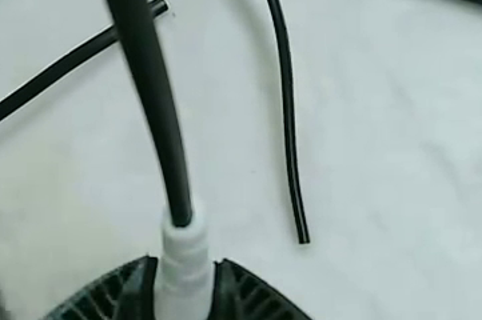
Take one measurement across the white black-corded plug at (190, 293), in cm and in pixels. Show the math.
Actual size ≈ 1.2 cm
Endpoints: (155, 288), (211, 296)
Apparent size = √((211 - 155)² + (296 - 288)²) = 57 px
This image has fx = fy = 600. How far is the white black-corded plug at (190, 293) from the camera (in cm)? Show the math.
Distance from the camera = focal length × actual size / apparent size = 600 × 1.2 / 57 = 12.6 cm
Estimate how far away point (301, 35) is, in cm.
19.6
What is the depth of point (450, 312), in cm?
16.6
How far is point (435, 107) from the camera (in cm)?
18.0
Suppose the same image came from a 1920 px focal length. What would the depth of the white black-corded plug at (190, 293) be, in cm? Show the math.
Distance from the camera = focal length × actual size / apparent size = 1920 × 1.2 / 57 = 40.4 cm
